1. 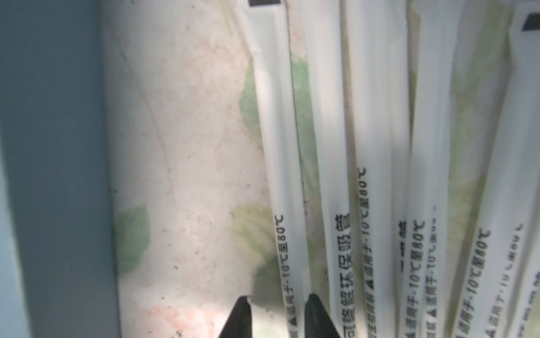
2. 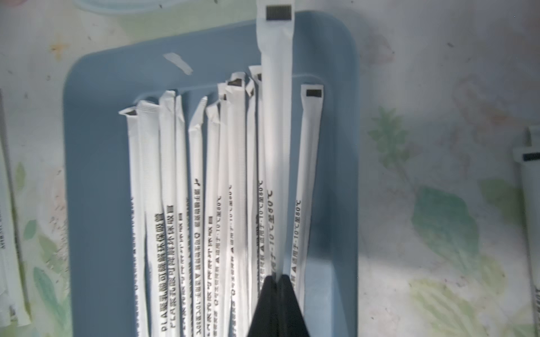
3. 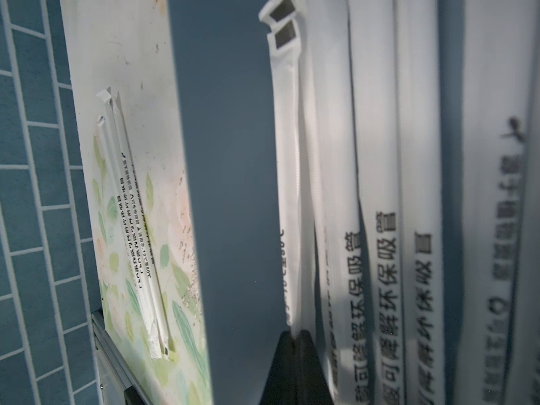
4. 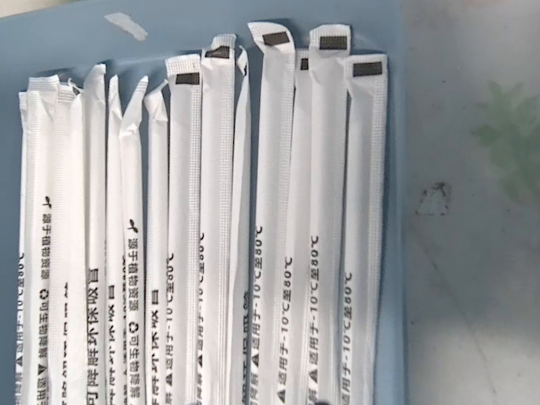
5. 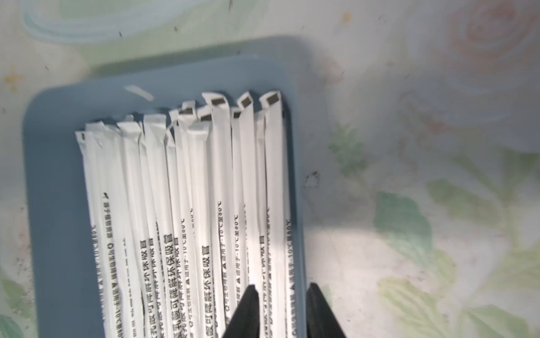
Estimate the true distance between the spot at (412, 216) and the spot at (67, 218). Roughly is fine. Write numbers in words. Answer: two hundred forty-six millimetres
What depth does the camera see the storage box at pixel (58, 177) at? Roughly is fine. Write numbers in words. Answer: one hundred sixty-one millimetres
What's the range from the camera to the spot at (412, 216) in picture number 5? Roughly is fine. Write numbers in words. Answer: one hundred forty millimetres
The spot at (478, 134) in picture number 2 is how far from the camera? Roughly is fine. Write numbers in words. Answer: one hundred eleven millimetres
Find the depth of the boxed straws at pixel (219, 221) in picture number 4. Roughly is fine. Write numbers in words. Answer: one hundred eighty-six millimetres
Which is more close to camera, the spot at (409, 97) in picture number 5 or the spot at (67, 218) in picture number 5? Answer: the spot at (409, 97) in picture number 5
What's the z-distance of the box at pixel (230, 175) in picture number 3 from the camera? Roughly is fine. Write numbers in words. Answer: eighty-six millimetres
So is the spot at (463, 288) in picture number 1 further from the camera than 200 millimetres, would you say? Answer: no
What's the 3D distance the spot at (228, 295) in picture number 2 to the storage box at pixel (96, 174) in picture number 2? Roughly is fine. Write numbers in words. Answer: one hundred thirty-two millimetres
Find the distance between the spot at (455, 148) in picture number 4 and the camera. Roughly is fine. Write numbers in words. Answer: one hundred sixty-nine millimetres
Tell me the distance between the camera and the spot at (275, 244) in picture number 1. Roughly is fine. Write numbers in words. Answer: ninety-eight millimetres
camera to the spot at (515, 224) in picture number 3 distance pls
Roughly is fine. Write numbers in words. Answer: fifty-seven millimetres
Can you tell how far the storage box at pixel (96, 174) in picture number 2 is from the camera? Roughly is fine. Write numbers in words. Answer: one hundred forty-five millimetres
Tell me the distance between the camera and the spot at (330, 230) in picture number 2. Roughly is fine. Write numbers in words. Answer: one hundred thirty millimetres
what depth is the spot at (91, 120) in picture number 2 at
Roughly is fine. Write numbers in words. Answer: one hundred forty-one millimetres
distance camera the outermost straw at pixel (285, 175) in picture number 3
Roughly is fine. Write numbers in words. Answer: ninety-two millimetres
